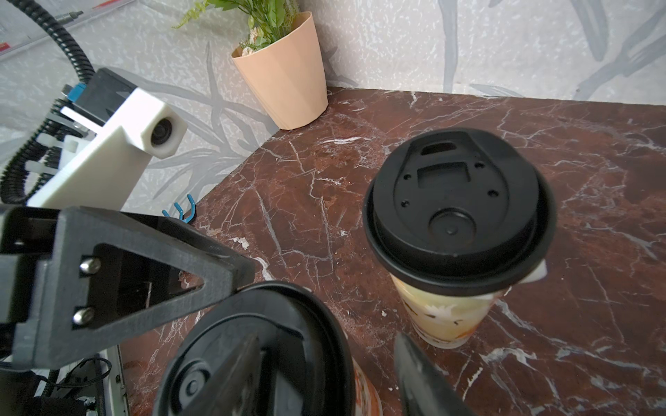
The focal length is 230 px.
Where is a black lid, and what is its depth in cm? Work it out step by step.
Pixel: (459, 208)
Edge pixels: (416, 286), (505, 141)
Span in pixels = √((505 − 416)² + (286 − 141)²) = 170 px
True span ≈ 7.9 cm
Depth = focal length × true span / span in pixels = 230 × 7.9 / 170 = 10.7 cm
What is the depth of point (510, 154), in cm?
11.0
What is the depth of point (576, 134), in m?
0.32
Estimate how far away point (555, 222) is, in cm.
10.0
